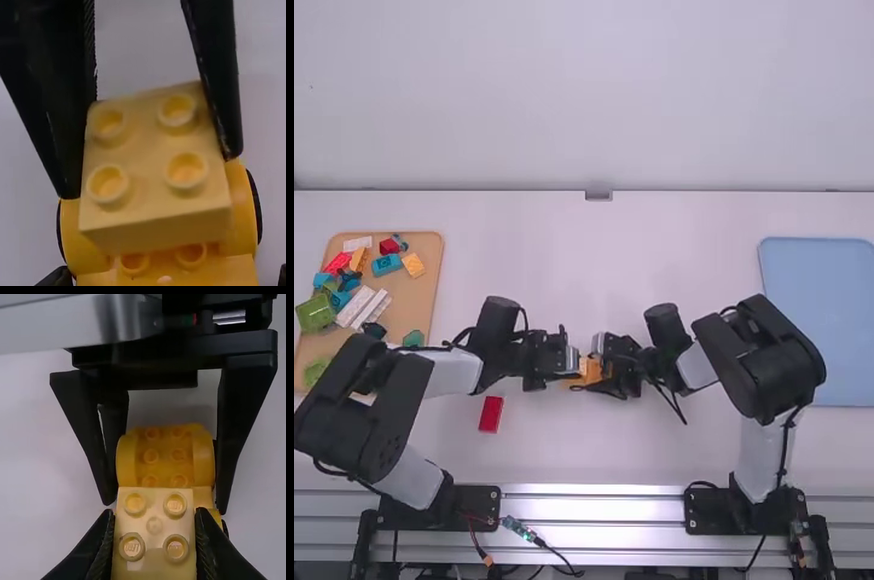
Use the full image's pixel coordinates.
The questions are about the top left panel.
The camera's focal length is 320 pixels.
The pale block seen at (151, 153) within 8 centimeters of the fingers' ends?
yes

